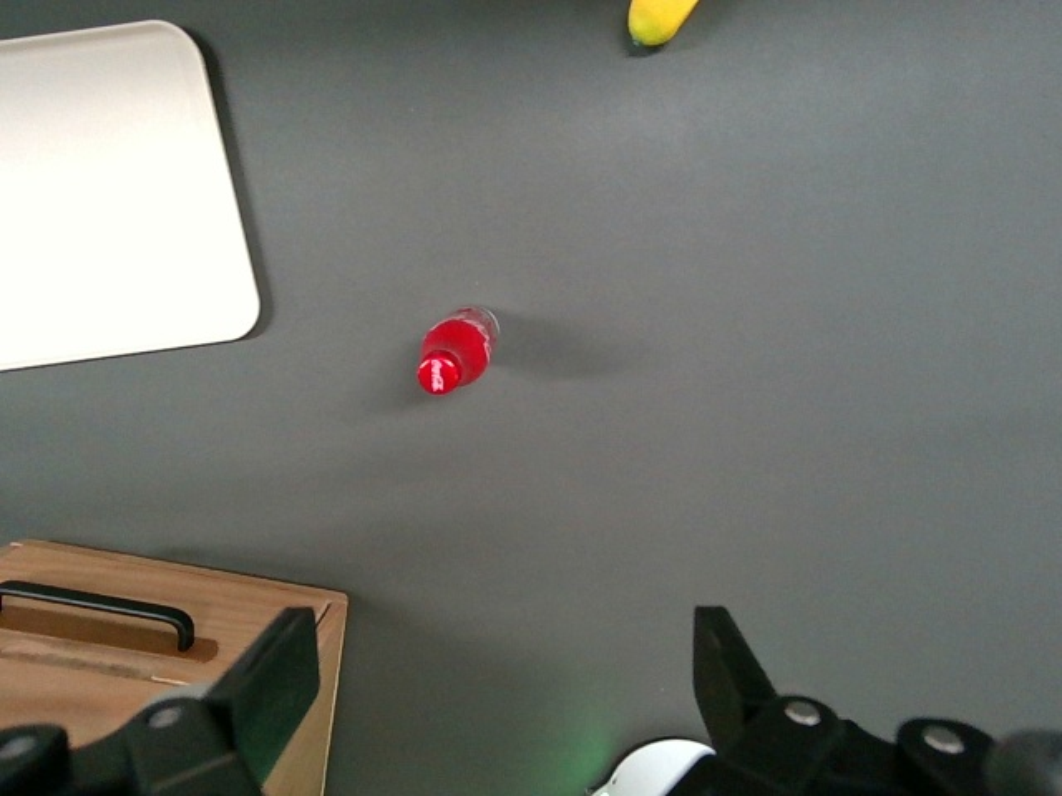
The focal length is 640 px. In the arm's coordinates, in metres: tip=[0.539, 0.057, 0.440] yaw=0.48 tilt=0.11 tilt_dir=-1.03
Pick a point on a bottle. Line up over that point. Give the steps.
Bottle: at (458, 344)
Where the gripper would land: (526, 343)
Error right in the picture: about -0.045 m
Error up in the picture: about 0.022 m
Picture right, in the arm's axes = (cos(yaw), sin(yaw)) = (cos(0.48), sin(0.48)) = (0.887, 0.462)
Picture up, in the arm's axes = (-sin(yaw), cos(yaw)) = (-0.462, 0.887)
Move = error right * picture right + error up * picture up = -0.045 * (0.887, 0.462) + 0.022 * (-0.462, 0.887) = (-0.050, -0.001) m
New position = tip + move = (0.539, 0.057) + (-0.050, -0.001) = (0.489, 0.056) m
Length of the move = sqrt((-0.050)^2 + (-0.001)^2) = 0.050 m
Already lined up (within 0.02 m)? 0.050 >= 0.02, so no
